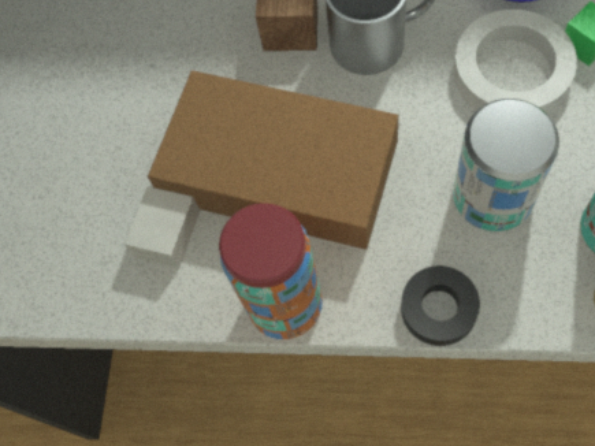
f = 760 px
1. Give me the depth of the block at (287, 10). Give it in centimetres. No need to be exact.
73
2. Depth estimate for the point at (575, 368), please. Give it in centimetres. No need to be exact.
123
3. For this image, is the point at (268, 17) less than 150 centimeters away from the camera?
Yep.
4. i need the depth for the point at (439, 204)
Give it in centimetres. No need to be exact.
69
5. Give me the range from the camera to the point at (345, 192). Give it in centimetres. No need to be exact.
65
